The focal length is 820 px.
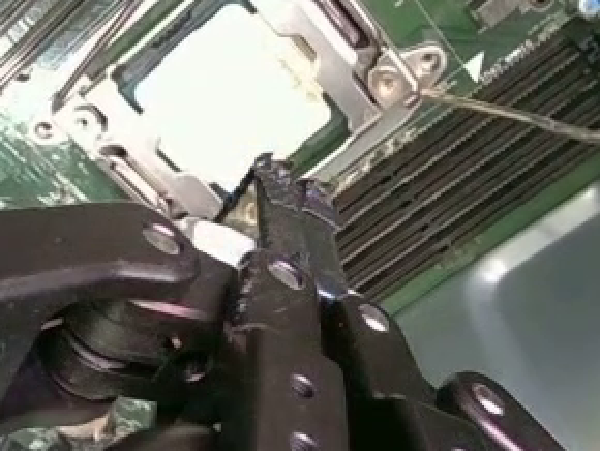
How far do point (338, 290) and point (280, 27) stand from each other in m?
0.102

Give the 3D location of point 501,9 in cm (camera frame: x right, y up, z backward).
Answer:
(5.1, 5.6, -22.0)

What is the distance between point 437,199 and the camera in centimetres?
25.0

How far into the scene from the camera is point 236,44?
0.216 metres

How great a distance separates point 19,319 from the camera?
89mm

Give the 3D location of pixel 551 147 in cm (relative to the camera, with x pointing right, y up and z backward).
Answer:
(7.2, 2.2, -24.6)

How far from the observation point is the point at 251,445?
7.8 centimetres

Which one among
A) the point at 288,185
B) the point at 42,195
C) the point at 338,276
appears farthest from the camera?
the point at 42,195

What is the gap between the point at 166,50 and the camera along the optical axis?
0.709 feet

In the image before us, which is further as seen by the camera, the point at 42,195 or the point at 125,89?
the point at 42,195

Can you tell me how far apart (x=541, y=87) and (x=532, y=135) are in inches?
0.56

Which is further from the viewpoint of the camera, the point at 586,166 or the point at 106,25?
the point at 586,166

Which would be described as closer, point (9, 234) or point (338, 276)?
point (9, 234)

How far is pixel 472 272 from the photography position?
263 millimetres

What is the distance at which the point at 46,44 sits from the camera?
0.710 feet

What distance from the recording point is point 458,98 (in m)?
0.232

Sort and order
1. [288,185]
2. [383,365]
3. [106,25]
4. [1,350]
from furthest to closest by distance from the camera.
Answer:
[106,25] → [288,185] → [383,365] → [1,350]

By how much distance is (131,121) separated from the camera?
22.4cm

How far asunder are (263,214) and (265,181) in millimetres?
14

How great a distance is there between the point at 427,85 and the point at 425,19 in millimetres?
18

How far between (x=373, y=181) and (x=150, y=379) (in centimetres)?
14.7

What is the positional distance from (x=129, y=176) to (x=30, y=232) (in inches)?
5.48

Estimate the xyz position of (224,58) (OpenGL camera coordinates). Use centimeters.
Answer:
(-2.0, 4.4, -21.8)
